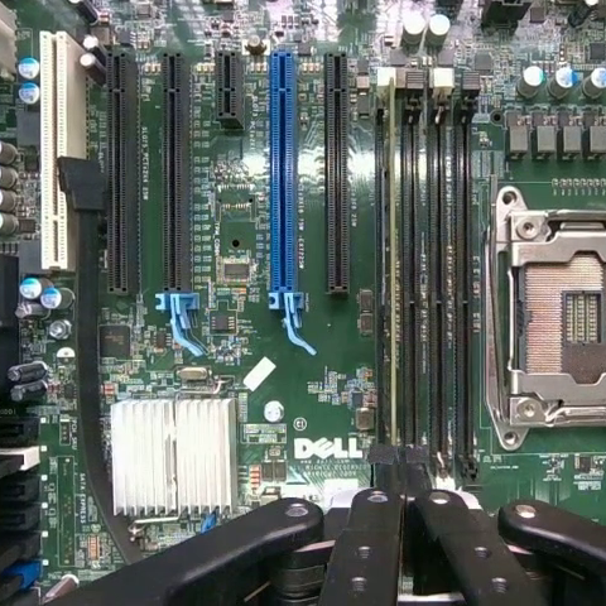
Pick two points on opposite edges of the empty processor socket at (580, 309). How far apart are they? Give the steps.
Real size ≈ 8.3 cm
Edge pixels: (579, 211), (583, 424)
Apparent size = sqrt((583 - 579)^2 + (424 - 211)^2) = 213 px
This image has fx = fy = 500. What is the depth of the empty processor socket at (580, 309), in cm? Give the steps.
Depth = focal length * real size / apparent size = 500 * 8.3 / 213 = 19.5 cm
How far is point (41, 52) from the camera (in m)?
0.18
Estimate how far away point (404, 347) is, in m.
0.19
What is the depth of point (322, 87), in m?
0.19
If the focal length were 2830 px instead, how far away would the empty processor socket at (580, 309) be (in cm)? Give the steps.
Depth = focal length * real size / apparent size = 2830 * 8.3 / 213 = 110.3 cm
